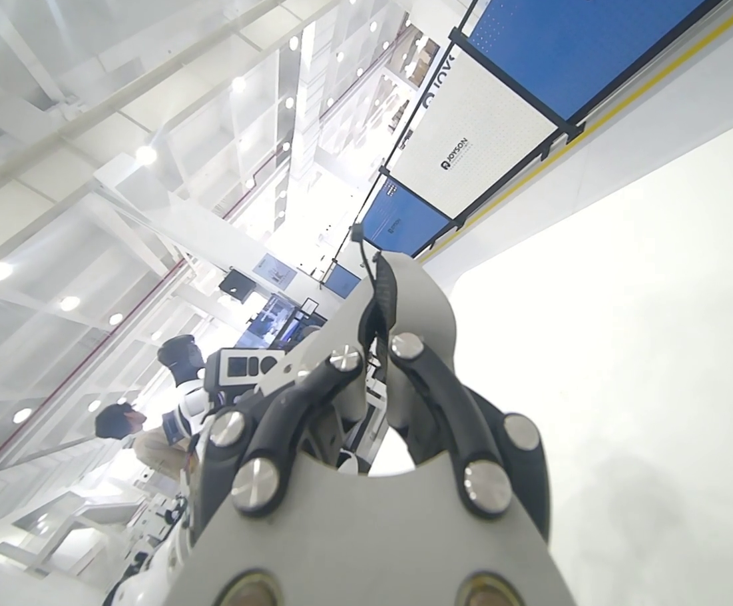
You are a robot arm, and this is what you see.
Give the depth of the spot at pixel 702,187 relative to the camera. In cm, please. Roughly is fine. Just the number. 27
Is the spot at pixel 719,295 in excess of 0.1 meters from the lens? Yes.
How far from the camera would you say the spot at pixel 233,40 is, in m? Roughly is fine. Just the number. 3.26
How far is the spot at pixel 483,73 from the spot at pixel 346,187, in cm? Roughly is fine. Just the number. 416
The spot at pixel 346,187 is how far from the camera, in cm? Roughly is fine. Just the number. 564
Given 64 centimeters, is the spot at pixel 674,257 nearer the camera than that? Yes.
